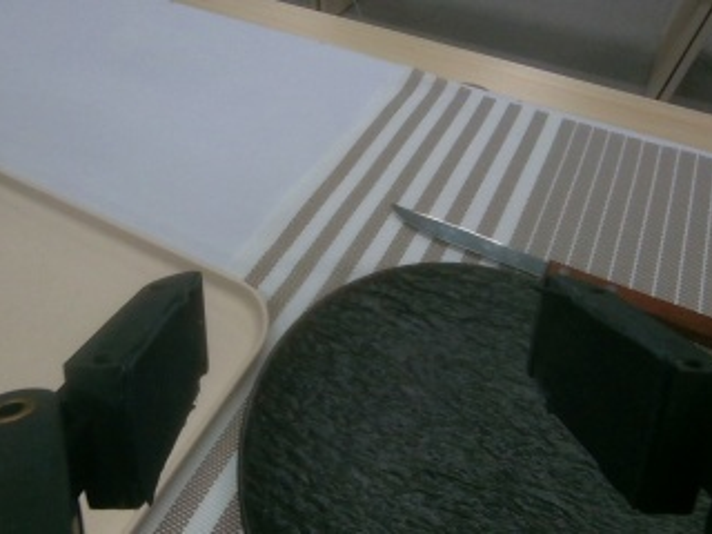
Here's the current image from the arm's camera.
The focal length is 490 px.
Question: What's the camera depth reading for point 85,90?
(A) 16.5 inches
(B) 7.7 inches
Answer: A

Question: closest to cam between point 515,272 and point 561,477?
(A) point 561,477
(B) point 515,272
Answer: A

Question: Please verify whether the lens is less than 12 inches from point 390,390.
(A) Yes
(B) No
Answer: A

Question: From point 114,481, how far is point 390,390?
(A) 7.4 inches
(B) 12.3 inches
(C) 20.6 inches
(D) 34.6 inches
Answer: A

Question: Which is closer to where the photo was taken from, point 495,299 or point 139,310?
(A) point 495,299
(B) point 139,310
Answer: B

